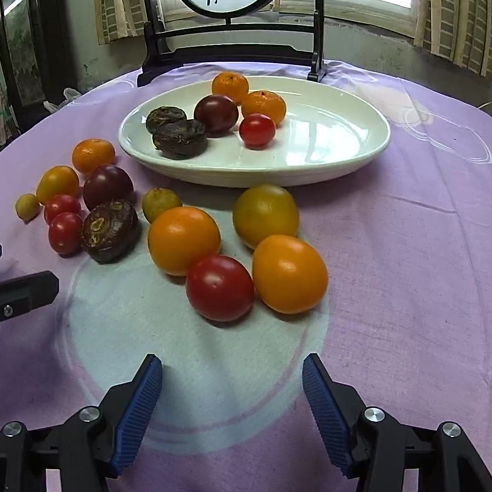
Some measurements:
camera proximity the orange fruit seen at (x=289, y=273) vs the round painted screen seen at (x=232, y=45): orange fruit
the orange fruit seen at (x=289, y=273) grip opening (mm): 35
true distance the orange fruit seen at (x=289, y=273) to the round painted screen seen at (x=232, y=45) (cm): 54
